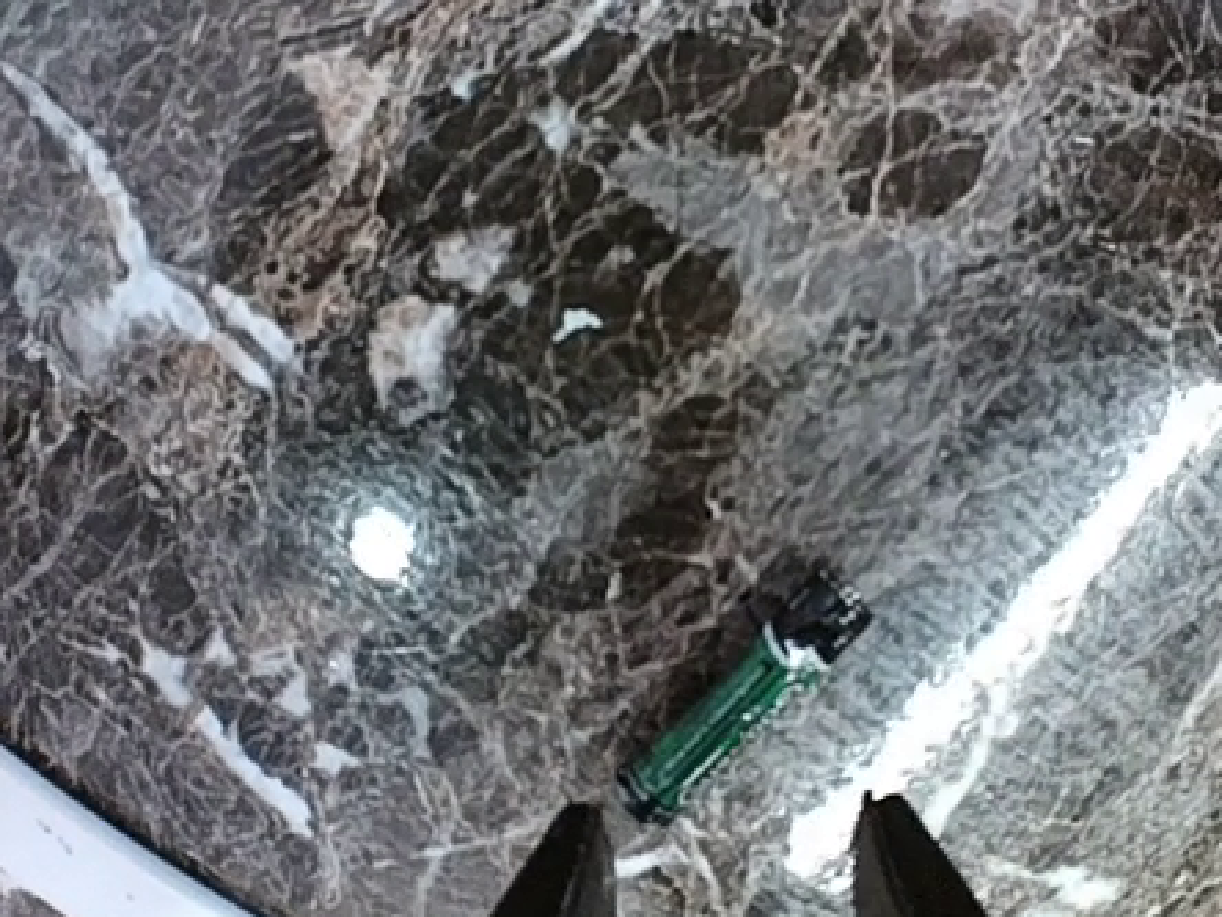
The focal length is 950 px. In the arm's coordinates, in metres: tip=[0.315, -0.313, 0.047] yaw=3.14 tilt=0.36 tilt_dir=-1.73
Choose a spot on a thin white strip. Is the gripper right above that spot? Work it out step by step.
Thin white strip: at (141, 907)
Going straight down, the gripper lands at: (724, 736)
Offset right in the image ≈ -0.102 m
Offset up in the image ≈ -0.044 m
Image right, in the arm's axes = (cos(yaw), sin(yaw)) = (cos(3.14), sin(3.14)) = (-1.000, 0.002)
Image up, in the arm's axes = (-sin(yaw), cos(yaw)) = (-0.002, -1.000)
Move = offset right × image right + offset up × image up = -0.102 × (-1.000, 0.002) + (-0.044) × (-0.002, -1.000) = (0.102, 0.044) m
New position = tip + move = (0.315, -0.313) + (0.102, 0.044) = (0.417, -0.269) m
Length of the move = √(0.102² + 0.044²) = 0.111 m
Lined up (within 0.02 m)? 0.111 ≥ 0.02, so no
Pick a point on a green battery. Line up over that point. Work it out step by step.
Green battery: at (827, 612)
Going straight down, the gripper lands at: (724, 736)
Offset right in the image ≈ 0.013 m
Offset up in the image ≈ 0.017 m
Image right, in the arm's axes = (cos(yaw), sin(yaw)) = (cos(3.14), sin(3.14)) = (-1.000, 0.002)
Image up, in the arm's axes = (-sin(yaw), cos(yaw)) = (-0.002, -1.000)
Move = offset right × image right + offset up × image up = 0.013 × (-1.000, 0.002) + 0.017 × (-0.002, -1.000) = (-0.013, -0.017) m
New position = tip + move = (0.315, -0.313) + (-0.013, -0.017) = (0.302, -0.330) m
Length of the move = √((-0.013)² + (-0.017)²) = 0.021 m
Already lined up (within 0.02 m)? 0.021 ≥ 0.02, so no
